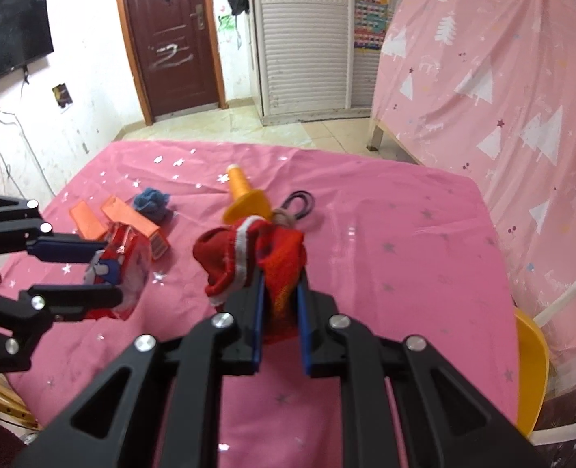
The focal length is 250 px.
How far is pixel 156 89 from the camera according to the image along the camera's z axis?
6.342 ft

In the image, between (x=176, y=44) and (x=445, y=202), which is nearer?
(x=445, y=202)

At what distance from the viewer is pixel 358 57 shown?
5.276ft

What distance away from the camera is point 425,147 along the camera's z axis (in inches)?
42.59

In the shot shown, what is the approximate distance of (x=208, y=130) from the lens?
6.340 ft

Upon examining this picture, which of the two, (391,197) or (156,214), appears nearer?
(156,214)

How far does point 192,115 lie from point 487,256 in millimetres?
2625

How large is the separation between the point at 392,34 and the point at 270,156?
1.441m

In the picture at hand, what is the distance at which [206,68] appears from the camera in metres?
1.933

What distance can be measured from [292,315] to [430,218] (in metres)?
0.176

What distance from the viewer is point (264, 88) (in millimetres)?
1676

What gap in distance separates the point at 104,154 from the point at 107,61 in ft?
7.720

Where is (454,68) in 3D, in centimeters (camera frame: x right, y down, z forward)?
(77.3, -72.7, 75.7)

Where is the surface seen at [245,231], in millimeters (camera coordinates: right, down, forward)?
(-21, -1, 122)

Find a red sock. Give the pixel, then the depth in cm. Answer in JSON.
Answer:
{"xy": [258, 255], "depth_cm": 11.5}

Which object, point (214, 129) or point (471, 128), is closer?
point (471, 128)

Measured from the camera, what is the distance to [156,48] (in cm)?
162.2

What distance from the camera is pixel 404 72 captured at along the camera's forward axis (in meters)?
1.045
